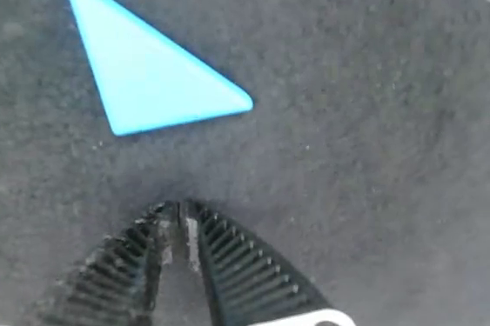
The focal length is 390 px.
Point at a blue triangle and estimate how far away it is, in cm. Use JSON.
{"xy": [147, 69], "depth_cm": 11.3}
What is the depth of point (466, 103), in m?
0.133
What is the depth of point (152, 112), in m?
0.118
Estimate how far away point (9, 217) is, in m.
0.130
